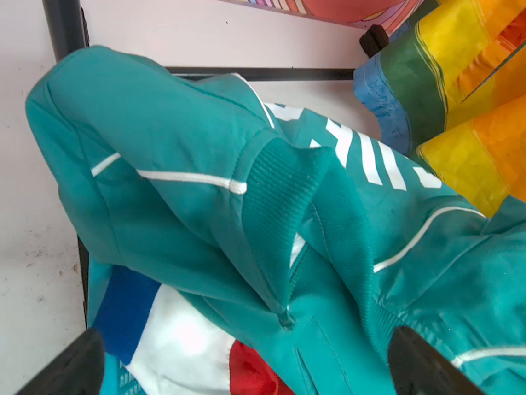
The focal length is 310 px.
Question: Is the teal jacket near (307, 236) leftwards compared to the claw?
Answer: No.

Question: I want to know how far the teal jacket near (307, 236) is from the camera. Use inches. Use a full sentence.
Answer: In this image, the depth of the teal jacket near (307, 236) is roughly 8.4 inches.

